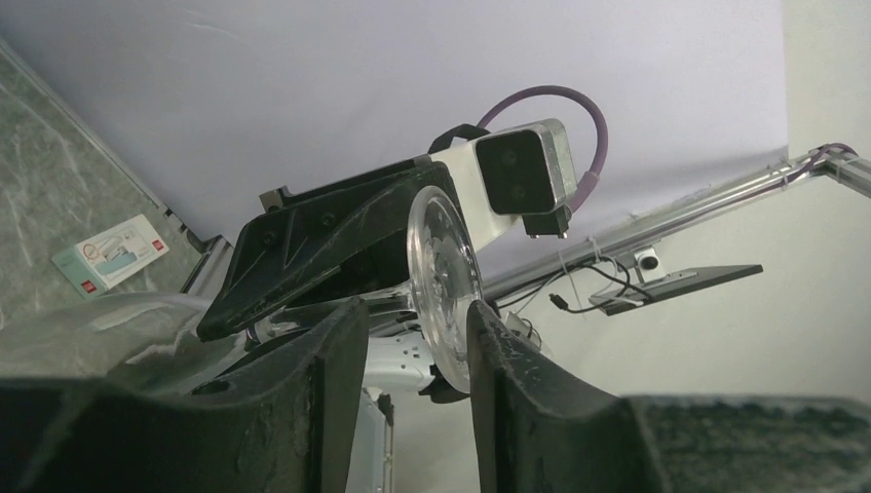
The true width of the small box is 5.4 cm.
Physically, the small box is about 10.8 cm in length.
